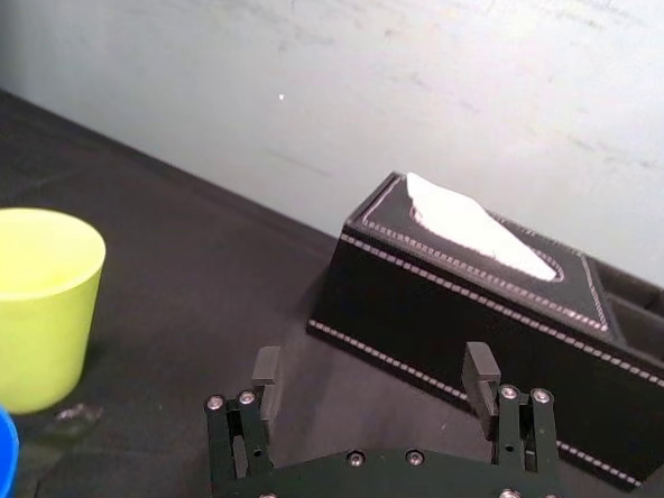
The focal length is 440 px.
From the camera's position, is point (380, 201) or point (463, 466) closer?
point (463, 466)

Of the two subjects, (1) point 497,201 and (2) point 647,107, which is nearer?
(2) point 647,107

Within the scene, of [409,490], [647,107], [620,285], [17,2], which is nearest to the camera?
[409,490]

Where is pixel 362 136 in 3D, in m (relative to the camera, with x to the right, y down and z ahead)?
(0.046, -0.169, 0.660)

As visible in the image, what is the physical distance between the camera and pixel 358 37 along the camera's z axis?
606mm

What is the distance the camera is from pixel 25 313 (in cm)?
17.7

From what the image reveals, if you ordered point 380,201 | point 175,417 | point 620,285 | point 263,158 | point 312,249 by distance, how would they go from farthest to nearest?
point 263,158, point 312,249, point 620,285, point 380,201, point 175,417

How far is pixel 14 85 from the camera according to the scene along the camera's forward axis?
86.1 cm

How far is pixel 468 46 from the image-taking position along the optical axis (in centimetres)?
56.1

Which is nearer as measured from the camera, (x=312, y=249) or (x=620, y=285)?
(x=620, y=285)

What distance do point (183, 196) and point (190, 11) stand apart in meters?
0.406

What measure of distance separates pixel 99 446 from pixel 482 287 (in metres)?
0.217

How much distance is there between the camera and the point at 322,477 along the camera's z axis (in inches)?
4.61

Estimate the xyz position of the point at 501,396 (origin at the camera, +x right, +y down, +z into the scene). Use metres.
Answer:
(0.059, 0.052, 0.152)

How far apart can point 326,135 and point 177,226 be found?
35.4 centimetres

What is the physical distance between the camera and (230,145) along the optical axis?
0.746m

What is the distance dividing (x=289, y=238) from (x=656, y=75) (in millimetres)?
469

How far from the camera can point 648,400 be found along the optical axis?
0.807 feet

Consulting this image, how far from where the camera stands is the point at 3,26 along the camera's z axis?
2.666 ft

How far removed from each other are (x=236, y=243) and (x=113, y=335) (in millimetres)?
140

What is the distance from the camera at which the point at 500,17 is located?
536 mm

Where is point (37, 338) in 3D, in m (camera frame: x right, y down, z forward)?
(-0.124, 0.038, 0.188)

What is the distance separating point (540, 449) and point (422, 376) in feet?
0.536
